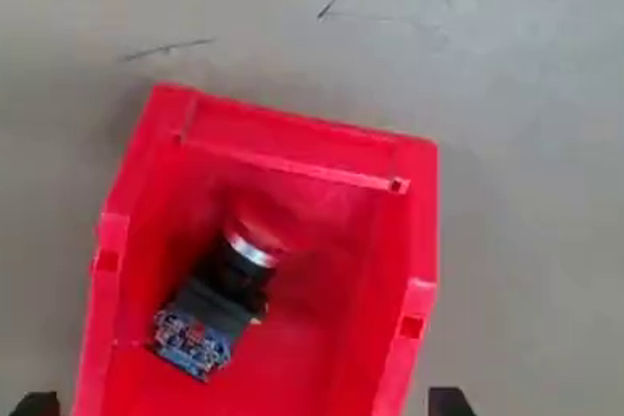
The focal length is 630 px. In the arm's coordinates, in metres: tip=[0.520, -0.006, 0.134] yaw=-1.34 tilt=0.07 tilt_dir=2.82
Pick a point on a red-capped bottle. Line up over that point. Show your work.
Red-capped bottle: pixel (215, 291)
Spot straight below the gripper: (274, 260)
Gap right in the picture ~ -0.024 m
Gap up in the picture ~ -0.012 m
Picture right, in the arm's axes = (cos(yaw), sin(yaw)) = (cos(-1.34), sin(-1.34)) = (0.229, -0.973)
Picture up, in the arm's axes = (-sin(yaw), cos(yaw)) = (0.973, 0.229)
Move = gap right * picture right + gap up * picture up = -0.024 * (0.229, -0.973) + (-0.012) * (0.973, 0.229) = (-0.017, 0.021) m
Target = tip + move = (0.520, -0.006) + (-0.017, 0.021) = (0.503, 0.015) m
Distance to move = sqrt((-0.017)**2 + 0.021**2) = 0.027 m
Lined up already (within 0.02 m)? 0.027 >= 0.02, so no
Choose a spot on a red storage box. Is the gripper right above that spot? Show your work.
Red storage box: pixel (252, 336)
Spot straight below the gripper: (274, 260)
Gap right in the picture ~ -0.012 m
Gap up in the picture ~ -0.041 m
Picture right, in the arm's axes = (cos(yaw), sin(yaw)) = (cos(-1.34), sin(-1.34)) = (0.229, -0.973)
Picture up, in the arm's axes = (-sin(yaw), cos(yaw)) = (0.973, 0.229)
Move = gap right * picture right + gap up * picture up = -0.012 * (0.229, -0.973) + (-0.041) * (0.973, 0.229) = (-0.043, 0.002) m
Target = tip + move = (0.520, -0.006) + (-0.043, 0.002) = (0.477, -0.004) m
Distance to move = sqrt((-0.043)**2 + 0.002**2) = 0.043 m
Lined up (within 0.02 m)? 0.043 >= 0.02, so no
